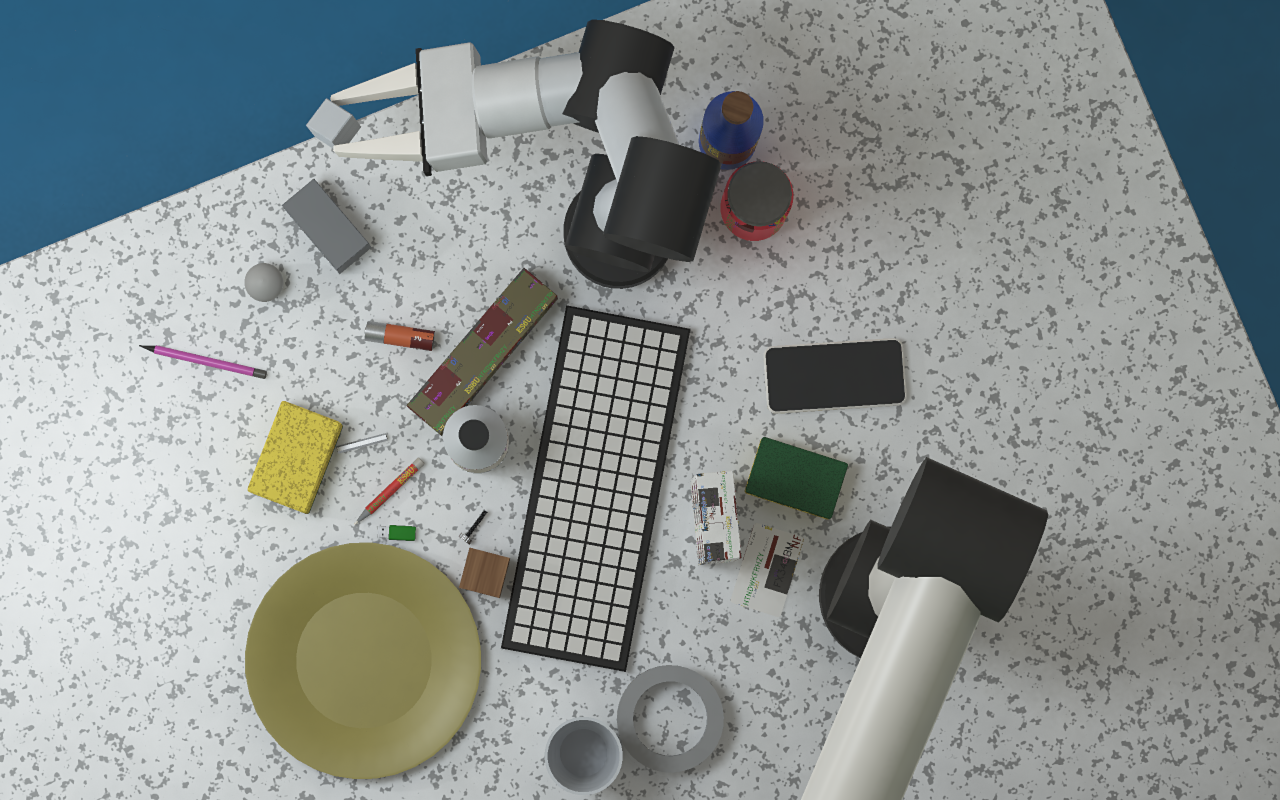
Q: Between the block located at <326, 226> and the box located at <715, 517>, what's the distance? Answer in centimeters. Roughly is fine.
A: About 51 cm.
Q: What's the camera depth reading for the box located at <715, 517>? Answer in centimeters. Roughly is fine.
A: About 331 cm.
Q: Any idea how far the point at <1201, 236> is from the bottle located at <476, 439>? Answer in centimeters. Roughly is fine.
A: About 79 cm.
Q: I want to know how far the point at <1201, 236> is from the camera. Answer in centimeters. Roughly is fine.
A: About 351 cm.
